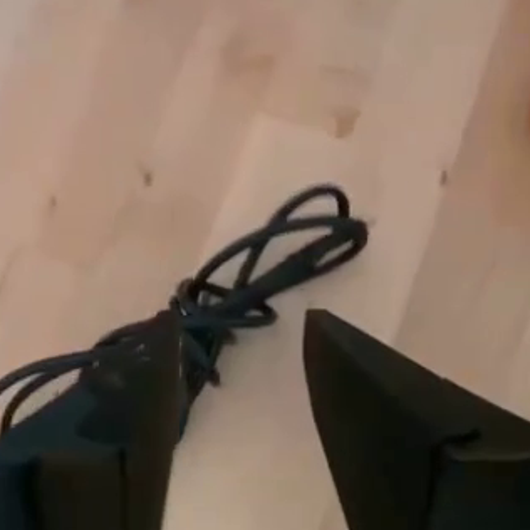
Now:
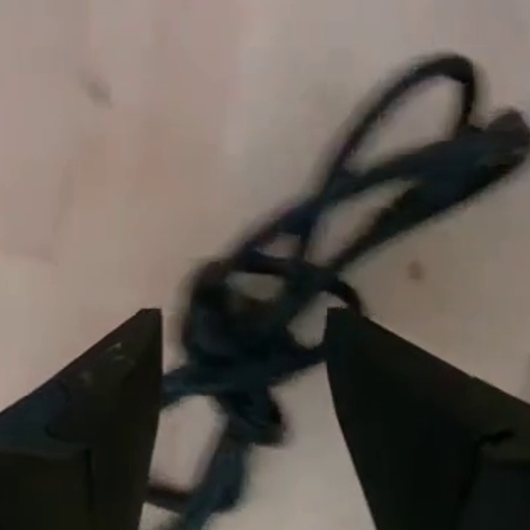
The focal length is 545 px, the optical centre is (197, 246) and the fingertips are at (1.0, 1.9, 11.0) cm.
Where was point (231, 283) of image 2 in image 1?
[199, 297]
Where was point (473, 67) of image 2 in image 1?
[348, 200]
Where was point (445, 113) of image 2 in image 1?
[334, 208]
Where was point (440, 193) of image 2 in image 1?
[333, 243]
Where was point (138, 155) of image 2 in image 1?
[160, 216]
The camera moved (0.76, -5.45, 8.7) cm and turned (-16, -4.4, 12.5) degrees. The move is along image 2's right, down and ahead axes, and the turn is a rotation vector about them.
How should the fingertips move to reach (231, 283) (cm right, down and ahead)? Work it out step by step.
In image 1: (199, 297)
Lens distortion: small
Corrected for the turn = (199, 297) rotated by (16, 4.4, -12.5) degrees = (236, 138)
Disparity in y = 138 - 283 = -145 px
Pixels from centre = 138 - 246 = -108 px
Depth = (focal length * move down - pixels from centre * move ahead) / disparity = (545 * (-5.45) - (-108) * 8.7) / (-145) = (-2970.25 - (-939.6)) / (-145) = -2030.65 / (-145) = 14.0 cm
Right of the camera = (x - centre x) * depth / focal length = (231 - 197) * 14.0 / 545 = 0.9 cm
Down from the camera = (y - centre y) * depth / focal length = (283 - 246) * 14.0 / 545 = 1.0 cm
From the fingertips = (right, down, depth) - fingertips = (0.9, 1.0, 14.0) - (1.0, 1.9, 11.0) = (-0.1, -0.9, 3.0) cm
Is that point where the fingertips would close? no
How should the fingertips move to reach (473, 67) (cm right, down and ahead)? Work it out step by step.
In image 1: (348, 200)
Lens distortion: small
Corrected for the turn = (348, 200) rotated by (16, 4.4, -12.5) degrees = (375, -4)
Disparity in x = 375 - 473 = -98 px
Pixels from centre = 375 - 197 = 178 px
Depth = (focal length * move right - pixels from centre * move ahead) / disparity = (545 * 0.76 - 178 * 8.7) / (-98) = (414.2 - 1548.6) / (-98) = -1134.4 / (-98) = 11.6 cm
Right of the camera = (x - centre x) * depth / focal length = (473 - 197) * 11.6 / 545 = 5.9 cm
Down from the camera = (y - centre y) * depth / focal length = (67 - 246) * 11.6 / 545 = -3.8 cm
From the fingertips = (right, down, depth) - fingertips = (5.9, -3.8, 11.6) - (1.0, 1.9, 11.0) = (4.9, -5.7, 0.6) cm
Is that point where the fingertips would close? no
